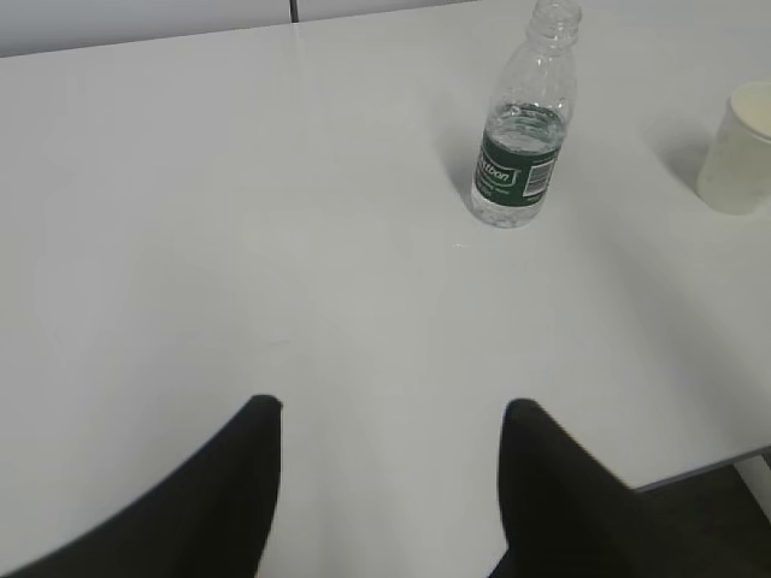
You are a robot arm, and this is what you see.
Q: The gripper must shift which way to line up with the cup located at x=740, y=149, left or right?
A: Right.
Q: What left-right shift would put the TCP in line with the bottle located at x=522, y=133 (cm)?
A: Right: 8.6 centimetres.
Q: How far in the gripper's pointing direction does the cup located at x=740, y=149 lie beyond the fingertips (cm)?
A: 35.2 centimetres.
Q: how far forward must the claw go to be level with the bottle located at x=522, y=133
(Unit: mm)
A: 312 millimetres.
